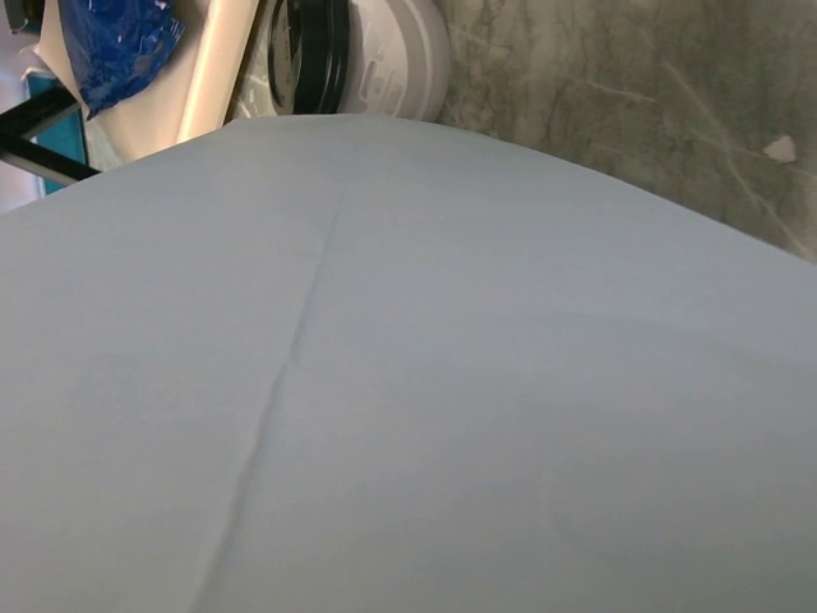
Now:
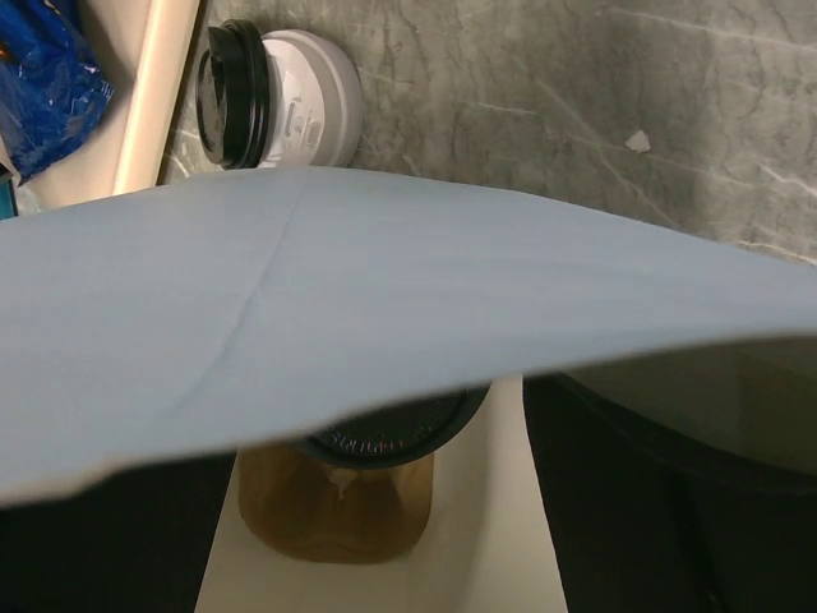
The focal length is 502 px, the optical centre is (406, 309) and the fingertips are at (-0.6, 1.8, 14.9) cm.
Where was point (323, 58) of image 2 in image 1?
[411, 10]
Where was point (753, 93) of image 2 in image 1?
out of view
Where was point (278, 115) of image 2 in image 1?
[356, 73]
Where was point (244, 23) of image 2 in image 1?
out of view
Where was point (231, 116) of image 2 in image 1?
[305, 71]
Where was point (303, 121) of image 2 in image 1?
[382, 83]
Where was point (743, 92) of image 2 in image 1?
out of view
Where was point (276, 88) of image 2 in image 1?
[356, 42]
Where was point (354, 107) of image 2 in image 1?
[440, 72]
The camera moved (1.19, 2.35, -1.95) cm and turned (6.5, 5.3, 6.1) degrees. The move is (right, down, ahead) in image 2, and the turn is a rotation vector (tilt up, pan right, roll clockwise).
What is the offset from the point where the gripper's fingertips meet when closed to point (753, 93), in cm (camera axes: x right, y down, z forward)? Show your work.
Match in image 1: out of view, so can't triangulate
Estimated depth ≈ 19.5 cm
Right of the camera ≈ 13.7 cm
Down from the camera ≈ -8.5 cm
Offset = (right, down, depth) - fingertips = (13.7, -8.5, 19.5) - (-0.6, 1.8, 14.9) = (14.3, -10.3, 4.6) cm
Is that point where the fingertips would close? no
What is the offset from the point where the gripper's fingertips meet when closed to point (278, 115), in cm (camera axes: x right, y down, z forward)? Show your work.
Match in image 1: (356, 73)
Lens distortion: small
With the camera's turn undone = (356, 73) rotated by (-6.5, -5.3, -6.1) degrees = (291, 145)
Shift in y = 145 - 115 = 30 px
Pixels from centre = 145 - 309 = -164 px
Depth = (focal length * move down - pixels from centre * move ahead) / shift = (502 * 2.35 - (-164) * (-1.95)) / 30 = (1179.7 - 319.8) / 30 = 859.9 / 30 = 28.7 cm
Right of the camera = (x - centre x) * depth / focal length = (278 - 406) * 28.7 / 502 = -7.3 cm
Down from the camera = (y - centre y) * depth / focal length = (115 - 309) * 28.7 / 502 = -11.1 cm
Offset = (right, down, depth) - fingertips = (-7.3, -11.1, 28.7) - (-0.6, 1.8, 14.9) = (-6.7, -12.9, 13.8) cm
Is that point where the fingertips would close? no
